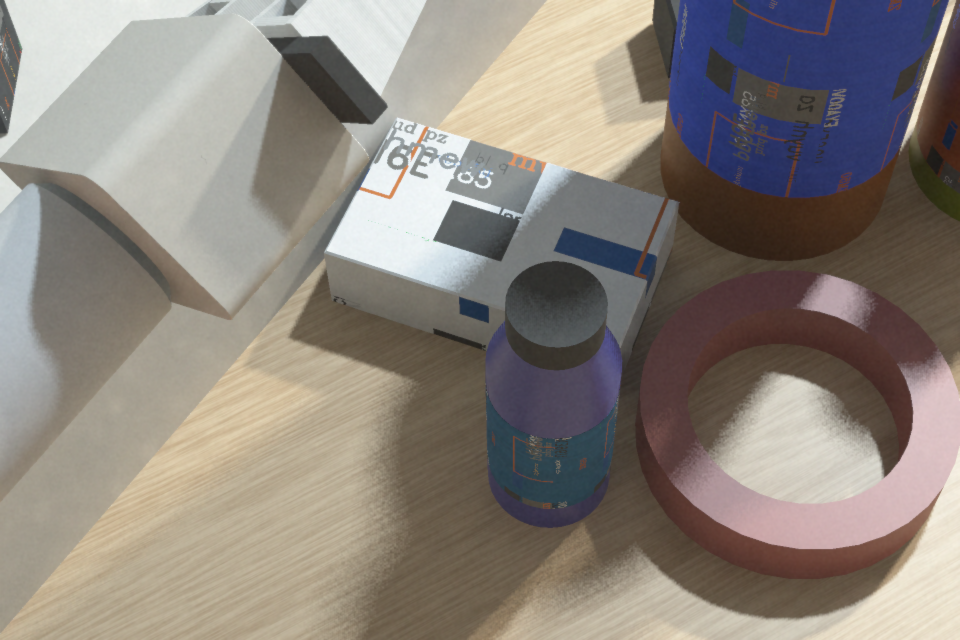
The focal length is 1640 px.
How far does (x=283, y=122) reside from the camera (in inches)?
13.43

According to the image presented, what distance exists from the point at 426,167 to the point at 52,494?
0.18m

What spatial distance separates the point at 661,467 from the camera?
54.2 cm

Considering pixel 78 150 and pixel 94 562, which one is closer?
pixel 78 150

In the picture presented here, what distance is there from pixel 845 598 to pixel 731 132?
16.2 centimetres

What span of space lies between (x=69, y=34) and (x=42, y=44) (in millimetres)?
12

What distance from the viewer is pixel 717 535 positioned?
1.766 ft

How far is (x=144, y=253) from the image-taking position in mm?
347

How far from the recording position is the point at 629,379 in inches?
23.14

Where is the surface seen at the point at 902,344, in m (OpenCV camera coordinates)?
(0.146, 0.008, 0.566)

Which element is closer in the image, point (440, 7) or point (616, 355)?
point (616, 355)

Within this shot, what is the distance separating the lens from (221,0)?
1.281ft

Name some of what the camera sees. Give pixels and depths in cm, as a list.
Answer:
- box [485,228]: 58.4 cm

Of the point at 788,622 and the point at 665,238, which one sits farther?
the point at 665,238

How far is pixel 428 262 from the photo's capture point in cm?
57.7

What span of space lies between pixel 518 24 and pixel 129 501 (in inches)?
9.98

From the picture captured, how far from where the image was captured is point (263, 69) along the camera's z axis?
0.34 m

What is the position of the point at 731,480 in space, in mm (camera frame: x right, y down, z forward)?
(83, 53, 539)
